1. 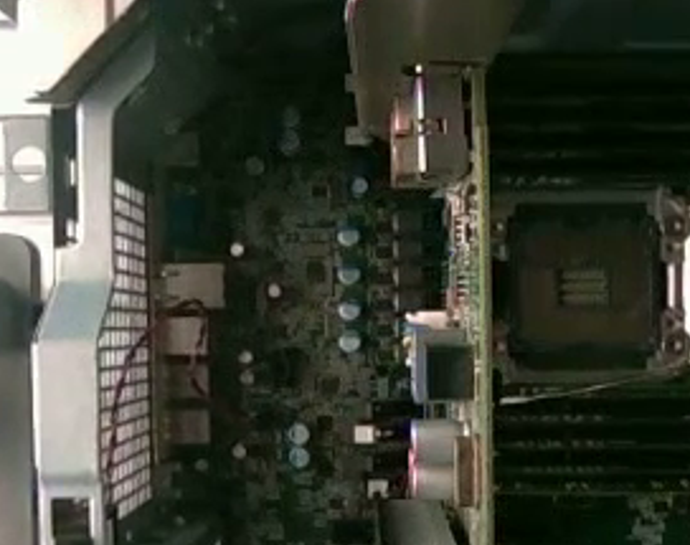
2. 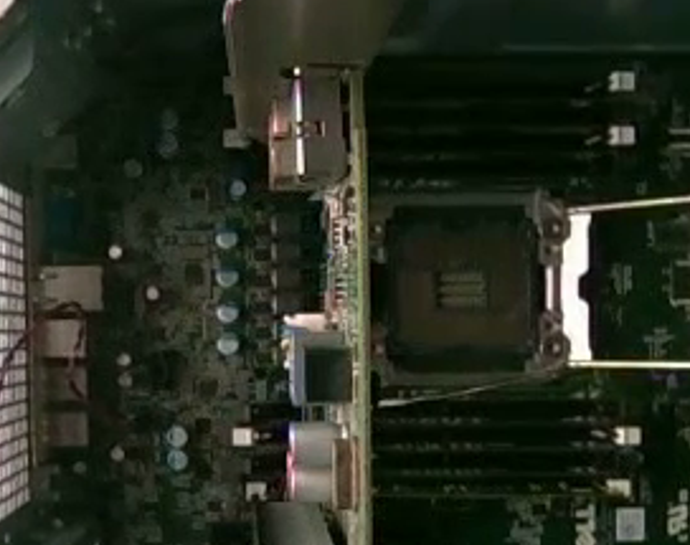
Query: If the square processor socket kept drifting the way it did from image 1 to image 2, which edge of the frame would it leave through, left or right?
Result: left
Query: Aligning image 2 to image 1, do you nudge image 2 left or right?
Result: right
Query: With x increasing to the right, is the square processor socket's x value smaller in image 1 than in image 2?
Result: no
